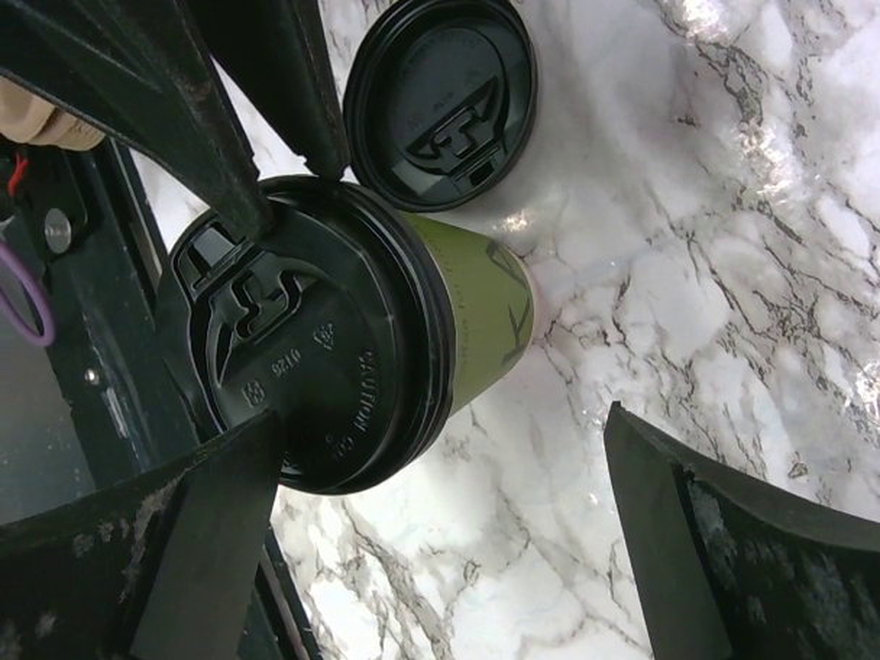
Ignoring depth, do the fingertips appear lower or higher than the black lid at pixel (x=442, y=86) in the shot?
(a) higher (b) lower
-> b
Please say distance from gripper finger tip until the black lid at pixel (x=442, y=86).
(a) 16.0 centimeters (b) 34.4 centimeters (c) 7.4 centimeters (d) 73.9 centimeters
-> a
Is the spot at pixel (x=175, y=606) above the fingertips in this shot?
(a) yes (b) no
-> b
